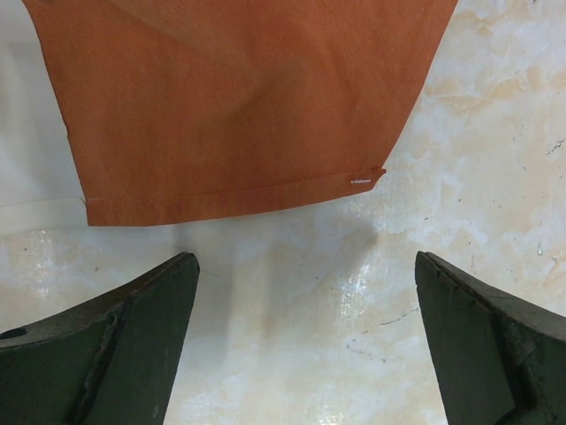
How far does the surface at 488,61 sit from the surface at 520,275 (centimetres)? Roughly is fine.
Approximately 11 cm.
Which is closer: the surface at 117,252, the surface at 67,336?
The surface at 67,336, by the look of it.
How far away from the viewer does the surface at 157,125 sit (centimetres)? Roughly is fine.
14 cm, roughly.
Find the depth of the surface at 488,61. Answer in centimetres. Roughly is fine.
16 cm.
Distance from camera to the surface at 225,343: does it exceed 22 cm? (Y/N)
N.
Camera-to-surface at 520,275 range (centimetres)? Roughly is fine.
About 19 cm.
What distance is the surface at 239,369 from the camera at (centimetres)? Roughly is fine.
Looks like 17 cm.
